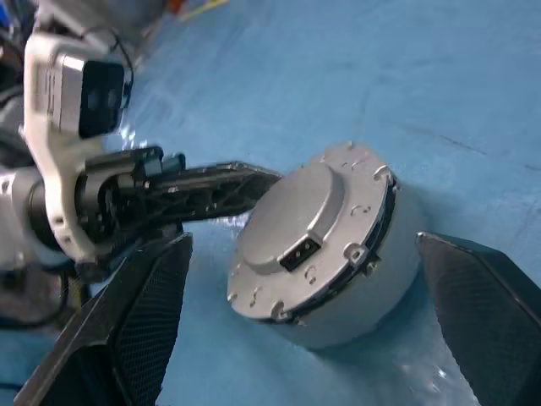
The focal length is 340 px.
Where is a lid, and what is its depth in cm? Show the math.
Position in the image: (295, 225)
Edge pixels: (228, 295), (387, 168)
Size in pixels = √((387 - 228)² + (295 - 168)²) = 203 px
Actual size ≈ 9.0 cm
Depth = focal length · actual size / size in pixels = 340 · 9.0 / 203 = 15.1 cm
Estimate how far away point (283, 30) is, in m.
0.393
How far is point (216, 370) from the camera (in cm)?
20.2
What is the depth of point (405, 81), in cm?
23.0
